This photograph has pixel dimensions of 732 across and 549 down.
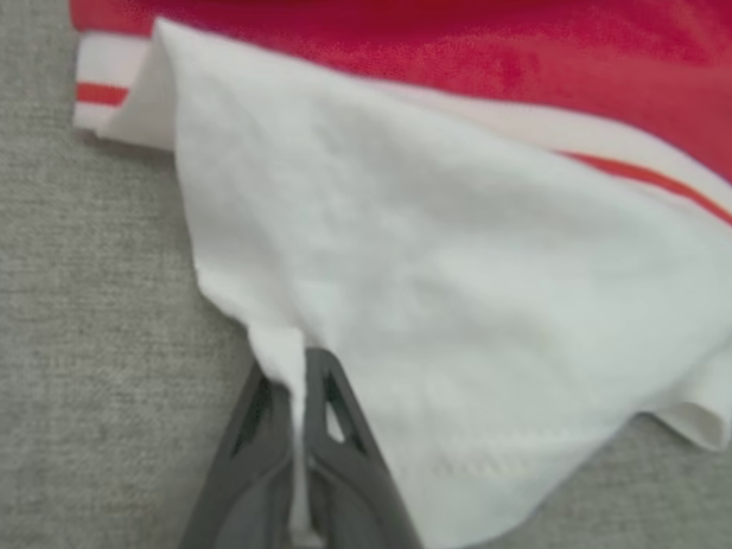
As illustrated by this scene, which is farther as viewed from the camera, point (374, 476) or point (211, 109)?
point (211, 109)

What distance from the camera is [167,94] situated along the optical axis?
0.102m

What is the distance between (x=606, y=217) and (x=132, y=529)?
0.314ft

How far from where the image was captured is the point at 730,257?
0.392 feet

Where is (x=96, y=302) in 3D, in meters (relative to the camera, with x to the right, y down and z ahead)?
(-0.046, 0.005, 0.095)

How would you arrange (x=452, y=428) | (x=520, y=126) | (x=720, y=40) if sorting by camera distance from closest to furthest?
(x=452, y=428)
(x=520, y=126)
(x=720, y=40)

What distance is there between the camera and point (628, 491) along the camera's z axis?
115 millimetres

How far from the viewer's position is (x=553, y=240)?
0.352 feet

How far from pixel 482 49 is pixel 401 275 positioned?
2.39 inches

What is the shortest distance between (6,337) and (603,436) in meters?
0.102

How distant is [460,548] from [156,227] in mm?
79

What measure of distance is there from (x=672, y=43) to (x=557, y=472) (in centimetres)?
11.0

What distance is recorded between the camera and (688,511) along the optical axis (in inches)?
4.63

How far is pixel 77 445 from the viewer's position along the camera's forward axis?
84 millimetres

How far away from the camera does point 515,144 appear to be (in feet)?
0.353

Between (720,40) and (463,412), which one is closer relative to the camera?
(463,412)

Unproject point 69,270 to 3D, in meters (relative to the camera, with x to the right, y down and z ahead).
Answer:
(-0.051, -0.001, 0.096)

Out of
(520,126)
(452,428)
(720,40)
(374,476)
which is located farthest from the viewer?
(720,40)

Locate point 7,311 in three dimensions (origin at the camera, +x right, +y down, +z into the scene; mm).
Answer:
(-59, 6, 90)

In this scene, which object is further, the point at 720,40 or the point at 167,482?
the point at 720,40

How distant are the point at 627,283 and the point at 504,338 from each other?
2.7 centimetres

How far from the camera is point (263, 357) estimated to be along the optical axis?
0.091m

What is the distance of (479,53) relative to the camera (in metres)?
0.131
